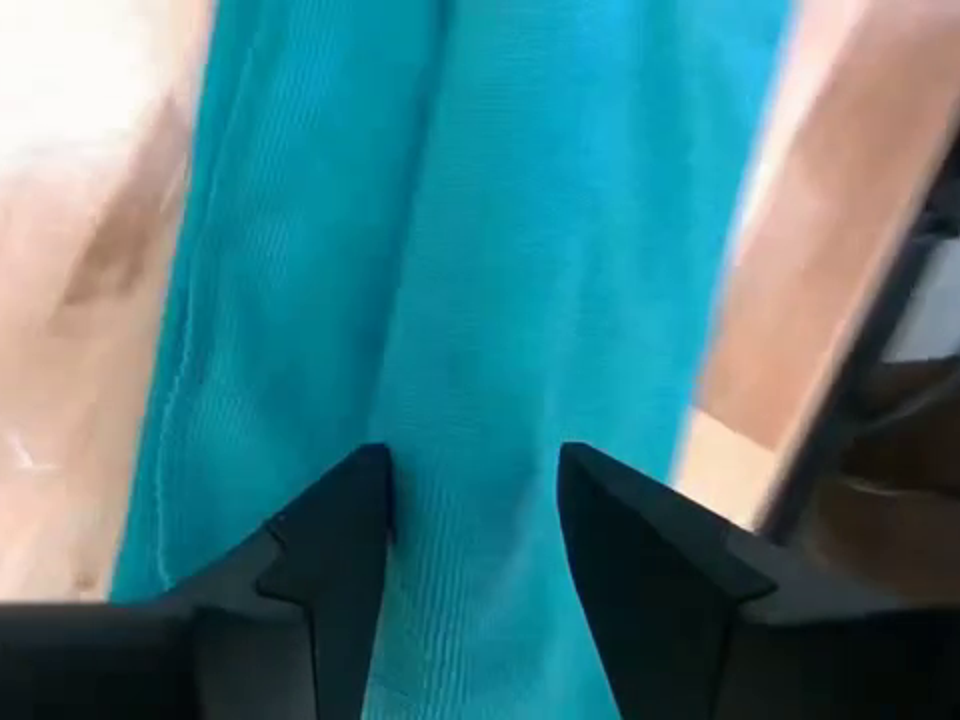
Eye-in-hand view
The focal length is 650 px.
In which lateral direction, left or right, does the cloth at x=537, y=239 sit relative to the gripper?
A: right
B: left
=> A
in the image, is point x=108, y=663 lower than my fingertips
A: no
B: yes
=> B
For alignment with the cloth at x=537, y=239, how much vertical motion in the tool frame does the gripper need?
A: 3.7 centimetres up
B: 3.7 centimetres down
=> A
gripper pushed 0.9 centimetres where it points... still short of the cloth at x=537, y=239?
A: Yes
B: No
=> A
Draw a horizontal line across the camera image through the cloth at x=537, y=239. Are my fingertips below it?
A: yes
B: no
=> A
